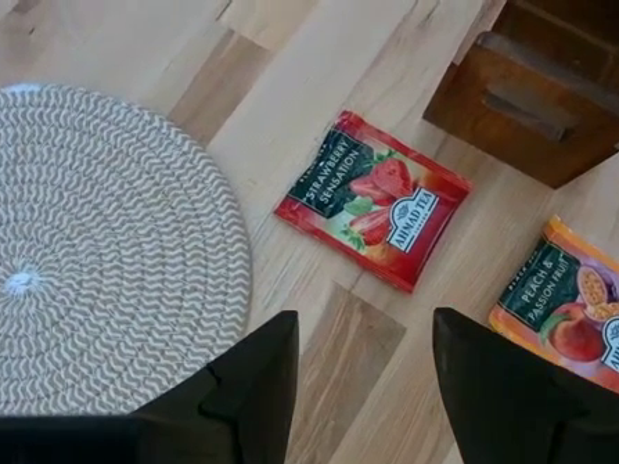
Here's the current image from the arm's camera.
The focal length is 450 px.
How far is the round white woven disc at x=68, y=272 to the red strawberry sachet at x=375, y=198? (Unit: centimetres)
They're about 14.5 centimetres apart.
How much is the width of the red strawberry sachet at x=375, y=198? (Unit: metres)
Around 0.071 metres across.
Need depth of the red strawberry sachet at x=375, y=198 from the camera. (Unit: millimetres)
About 216 millimetres from the camera.
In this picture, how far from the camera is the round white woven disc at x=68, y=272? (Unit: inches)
I'd estimate 7.9 inches.
